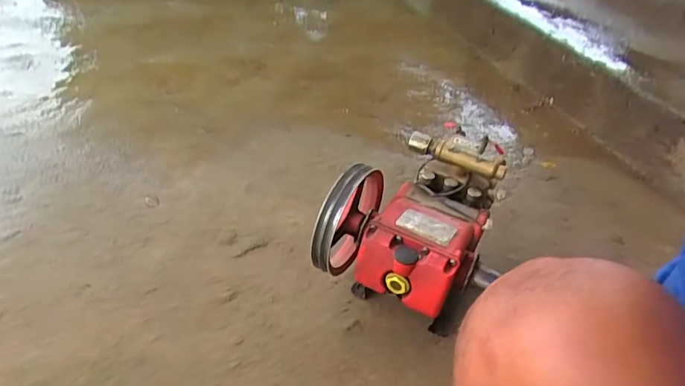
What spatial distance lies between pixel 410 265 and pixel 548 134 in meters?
0.96

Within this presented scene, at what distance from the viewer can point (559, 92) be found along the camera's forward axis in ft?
4.89

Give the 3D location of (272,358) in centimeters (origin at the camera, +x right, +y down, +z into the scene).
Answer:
(-10.4, 24.5, 71.1)

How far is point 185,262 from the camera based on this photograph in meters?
0.85

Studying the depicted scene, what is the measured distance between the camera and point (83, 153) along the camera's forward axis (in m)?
1.08

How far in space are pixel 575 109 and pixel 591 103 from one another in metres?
0.04

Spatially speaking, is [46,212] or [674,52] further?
[674,52]

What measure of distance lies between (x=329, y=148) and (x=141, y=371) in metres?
0.68

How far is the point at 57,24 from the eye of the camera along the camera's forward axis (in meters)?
1.72

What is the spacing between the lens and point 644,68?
131.3cm

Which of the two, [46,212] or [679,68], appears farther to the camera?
[679,68]

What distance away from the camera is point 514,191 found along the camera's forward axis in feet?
3.68

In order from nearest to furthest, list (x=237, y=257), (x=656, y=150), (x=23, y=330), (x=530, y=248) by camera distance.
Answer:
(x=23, y=330) → (x=237, y=257) → (x=530, y=248) → (x=656, y=150)

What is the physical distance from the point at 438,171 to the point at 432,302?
0.878 feet

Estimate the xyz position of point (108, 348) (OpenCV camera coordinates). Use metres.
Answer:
(-0.340, 0.226, 0.698)

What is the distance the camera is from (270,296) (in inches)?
31.76

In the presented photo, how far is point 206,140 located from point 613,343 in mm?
1057

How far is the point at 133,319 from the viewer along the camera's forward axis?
73.9 centimetres

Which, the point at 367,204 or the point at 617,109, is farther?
the point at 617,109

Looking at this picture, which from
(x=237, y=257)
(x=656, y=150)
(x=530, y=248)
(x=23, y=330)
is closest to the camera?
(x=23, y=330)

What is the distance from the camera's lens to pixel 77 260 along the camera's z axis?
0.83 meters

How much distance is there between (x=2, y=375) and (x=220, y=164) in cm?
56.2

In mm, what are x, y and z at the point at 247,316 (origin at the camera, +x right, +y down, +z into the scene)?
(-153, 198, 772)
